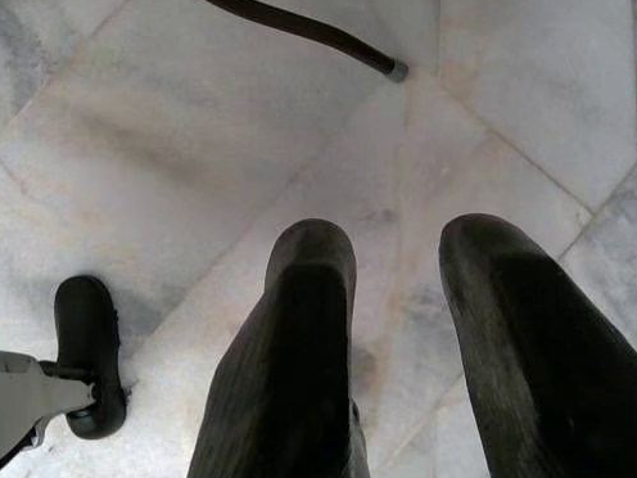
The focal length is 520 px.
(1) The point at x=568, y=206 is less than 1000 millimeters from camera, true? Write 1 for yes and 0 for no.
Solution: 1
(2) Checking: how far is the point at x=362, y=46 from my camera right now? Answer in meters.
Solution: Estimated at 0.586 meters.
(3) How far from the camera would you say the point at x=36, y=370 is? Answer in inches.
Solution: It's roughly 17.4 inches from the lens.
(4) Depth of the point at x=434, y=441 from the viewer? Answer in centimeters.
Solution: 64.0 centimeters from the camera.
